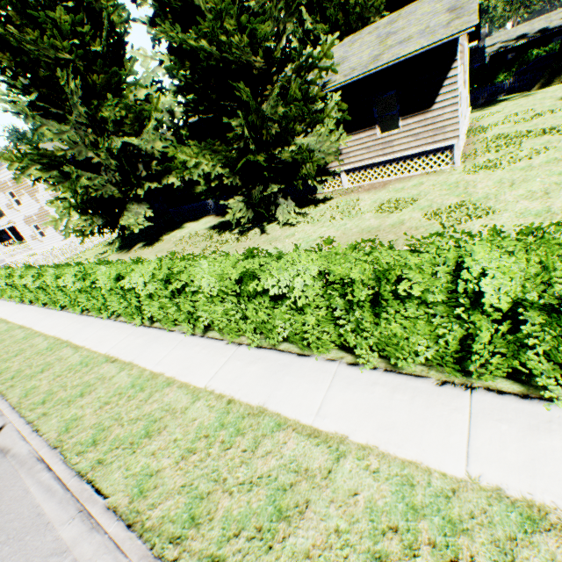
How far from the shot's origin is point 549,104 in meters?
16.6

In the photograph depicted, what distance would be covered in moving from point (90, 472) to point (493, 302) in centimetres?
593

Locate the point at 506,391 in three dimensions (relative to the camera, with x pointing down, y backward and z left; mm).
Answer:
(1331, -3393, -2719)

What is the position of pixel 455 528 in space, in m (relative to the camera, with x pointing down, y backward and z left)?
(2.21, -2.52, -1.56)

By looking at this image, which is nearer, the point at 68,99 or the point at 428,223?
the point at 428,223

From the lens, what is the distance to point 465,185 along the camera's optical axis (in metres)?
9.76

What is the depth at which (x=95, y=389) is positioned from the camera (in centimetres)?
615

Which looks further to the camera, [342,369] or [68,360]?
[68,360]

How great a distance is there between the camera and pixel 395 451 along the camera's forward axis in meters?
3.21

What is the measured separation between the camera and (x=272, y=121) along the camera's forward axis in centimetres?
1027

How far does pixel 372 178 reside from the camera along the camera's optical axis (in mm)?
13945

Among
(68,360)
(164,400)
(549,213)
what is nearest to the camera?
(164,400)

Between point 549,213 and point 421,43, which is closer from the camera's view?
point 549,213

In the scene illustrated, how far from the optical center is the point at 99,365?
697 centimetres

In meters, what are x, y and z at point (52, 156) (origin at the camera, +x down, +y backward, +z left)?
(-6.57, -14.87, 12.10)

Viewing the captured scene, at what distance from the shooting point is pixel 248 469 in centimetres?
357

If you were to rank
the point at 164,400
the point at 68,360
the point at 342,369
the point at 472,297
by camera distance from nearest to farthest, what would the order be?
1. the point at 472,297
2. the point at 342,369
3. the point at 164,400
4. the point at 68,360

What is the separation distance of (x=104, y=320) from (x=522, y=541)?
1062 centimetres

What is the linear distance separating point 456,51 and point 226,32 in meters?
8.33

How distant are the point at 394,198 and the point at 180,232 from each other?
13742mm

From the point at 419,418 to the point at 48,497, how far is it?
5.56 m

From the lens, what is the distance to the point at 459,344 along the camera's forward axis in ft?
11.6

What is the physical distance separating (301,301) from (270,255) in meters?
1.60
